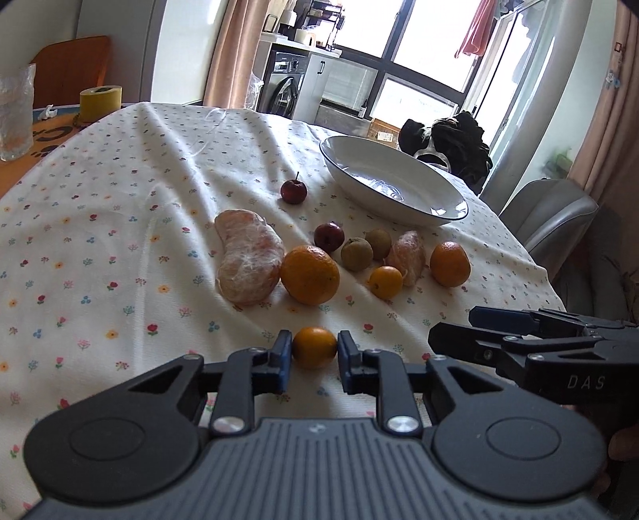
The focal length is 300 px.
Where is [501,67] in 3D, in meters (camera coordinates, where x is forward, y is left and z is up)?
(1.468, -1.354, 1.445)

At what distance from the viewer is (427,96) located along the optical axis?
233.4 cm

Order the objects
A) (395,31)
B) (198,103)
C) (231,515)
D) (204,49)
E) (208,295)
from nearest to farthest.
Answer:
(231,515)
(208,295)
(204,49)
(198,103)
(395,31)

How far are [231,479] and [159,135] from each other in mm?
388

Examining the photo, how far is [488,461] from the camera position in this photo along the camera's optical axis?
0.042 metres

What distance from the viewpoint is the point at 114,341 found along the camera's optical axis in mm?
135

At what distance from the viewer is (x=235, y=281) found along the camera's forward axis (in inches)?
7.10

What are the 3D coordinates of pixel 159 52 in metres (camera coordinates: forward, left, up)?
(0.667, 0.499, 0.686)

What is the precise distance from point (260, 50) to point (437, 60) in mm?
1758

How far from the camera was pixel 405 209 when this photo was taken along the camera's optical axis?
28.2 centimetres

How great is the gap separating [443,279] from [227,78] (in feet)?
3.977

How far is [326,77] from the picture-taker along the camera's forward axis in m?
2.301

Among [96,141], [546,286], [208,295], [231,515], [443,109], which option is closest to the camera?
[231,515]

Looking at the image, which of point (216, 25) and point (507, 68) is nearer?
point (216, 25)

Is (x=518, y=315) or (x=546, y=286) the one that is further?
(x=546, y=286)

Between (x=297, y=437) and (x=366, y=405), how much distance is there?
0.112 meters

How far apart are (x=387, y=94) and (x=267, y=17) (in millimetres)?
1603

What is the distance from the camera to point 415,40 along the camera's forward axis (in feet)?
6.549

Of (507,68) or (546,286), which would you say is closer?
(546,286)

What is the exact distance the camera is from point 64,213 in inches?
7.14

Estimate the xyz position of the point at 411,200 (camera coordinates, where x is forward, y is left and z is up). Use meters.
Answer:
(0.381, -0.131, 0.090)

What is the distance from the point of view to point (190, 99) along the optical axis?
965 millimetres

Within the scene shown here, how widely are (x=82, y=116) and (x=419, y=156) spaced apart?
1.235 metres
